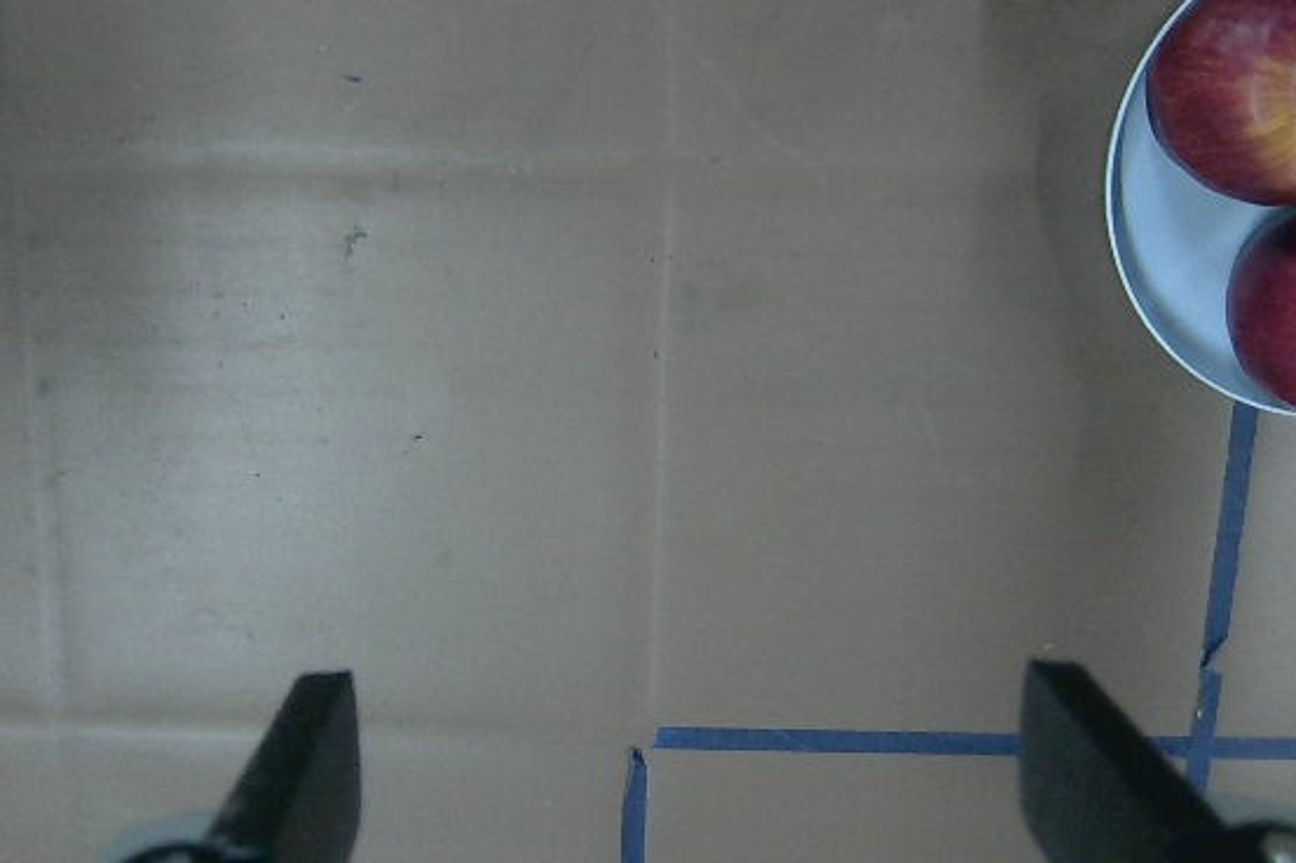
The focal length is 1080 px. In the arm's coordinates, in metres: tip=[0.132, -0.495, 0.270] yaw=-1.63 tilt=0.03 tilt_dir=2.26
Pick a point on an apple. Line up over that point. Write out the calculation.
Apple: pixel (1245, 83)
Spot straight below the gripper: (648, 372)
Error right in the image ~ 0.189 m
Error up in the image ~ 0.103 m
Image right, in the arm's axes = (cos(yaw), sin(yaw)) = (cos(-1.63), sin(-1.63)) = (-0.059, -0.998)
Image up, in the arm's axes = (-sin(yaw), cos(yaw)) = (0.998, -0.059)
Move = error right * image right + error up * image up = 0.189 * (-0.059, -0.998) + 0.103 * (0.998, -0.059) = (0.092, -0.195) m
Target = tip + move = (0.132, -0.495) + (0.092, -0.195) = (0.224, -0.690) m
Length of the move = sqrt(0.092**2 + (-0.195)**2) = 0.216 m
Lined up to begin with (within 0.02 m)? 0.216 >= 0.02, so no
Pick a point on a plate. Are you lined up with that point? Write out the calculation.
Plate: pixel (1177, 235)
Spot straight below the gripper: (648, 372)
Error right in the image ~ 0.202 m
Error up in the image ~ 0.051 m
Image right, in the arm's axes = (cos(yaw), sin(yaw)) = (cos(-1.63), sin(-1.63)) = (-0.059, -0.998)
Image up, in the arm's axes = (-sin(yaw), cos(yaw)) = (0.998, -0.059)
Move = error right * image right + error up * image up = 0.202 * (-0.059, -0.998) + 0.051 * (0.998, -0.059) = (0.039, -0.205) m
Target = tip + move = (0.132, -0.495) + (0.039, -0.205) = (0.171, -0.700) m
Length of the move = sqrt(0.039**2 + (-0.205)**2) = 0.209 m
Lined up (within 0.02 m)? 0.209 >= 0.02, so no
